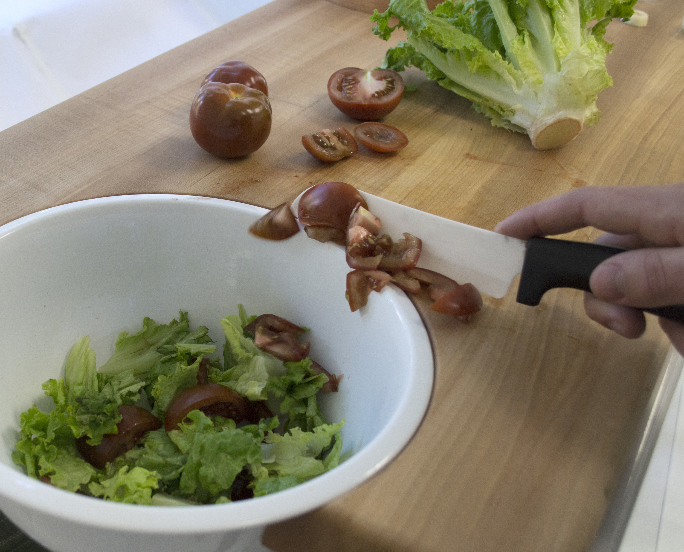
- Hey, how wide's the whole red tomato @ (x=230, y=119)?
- 61 mm.
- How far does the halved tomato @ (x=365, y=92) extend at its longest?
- 64 mm.
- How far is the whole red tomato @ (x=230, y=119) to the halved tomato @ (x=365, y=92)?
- 142 mm.
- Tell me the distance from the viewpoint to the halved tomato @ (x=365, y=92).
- 702 mm.
